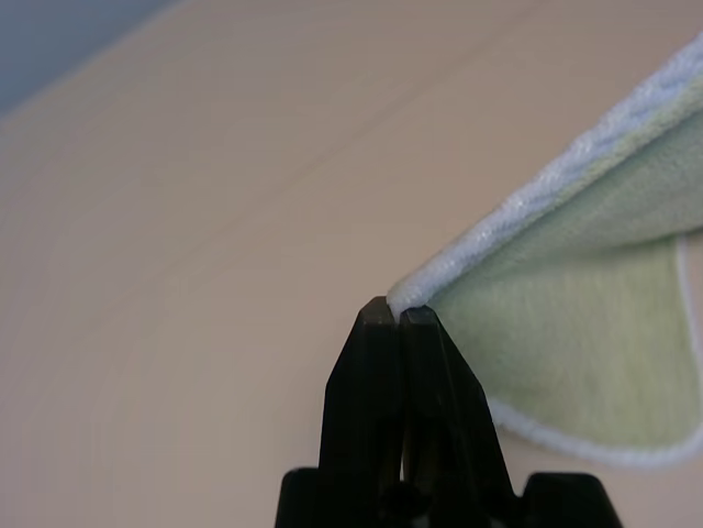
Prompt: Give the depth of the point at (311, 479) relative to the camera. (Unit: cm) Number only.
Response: 6.2

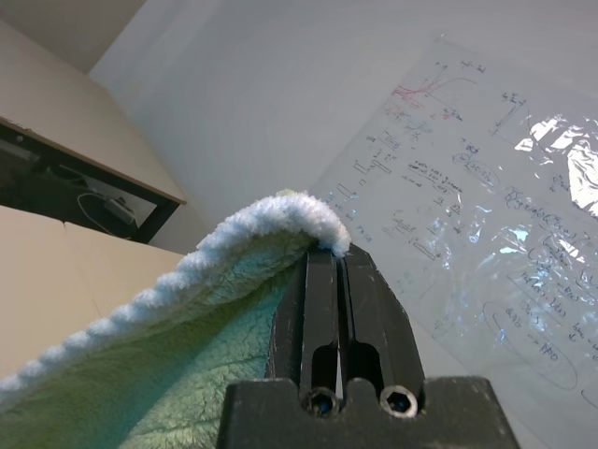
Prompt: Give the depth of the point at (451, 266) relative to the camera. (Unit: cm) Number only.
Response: 130.8

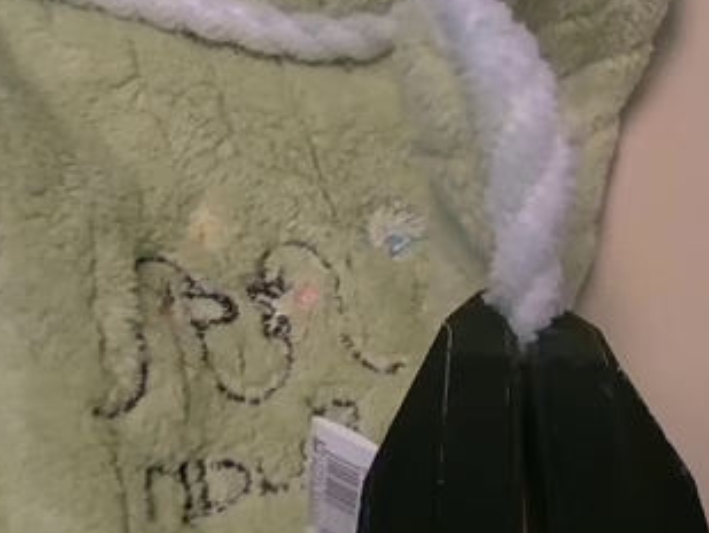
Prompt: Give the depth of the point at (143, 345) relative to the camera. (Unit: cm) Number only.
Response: 14.4

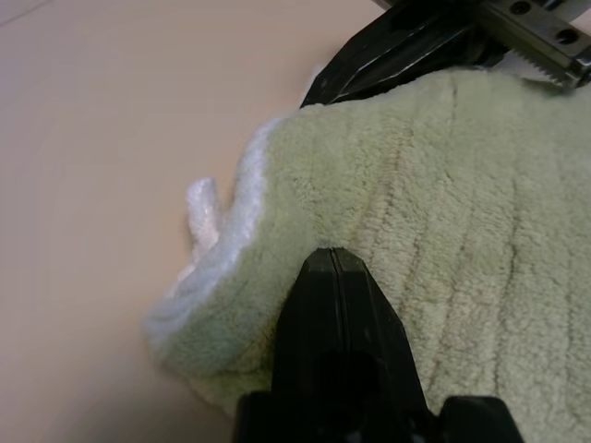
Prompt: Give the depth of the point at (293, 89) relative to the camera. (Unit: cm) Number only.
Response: 18.3

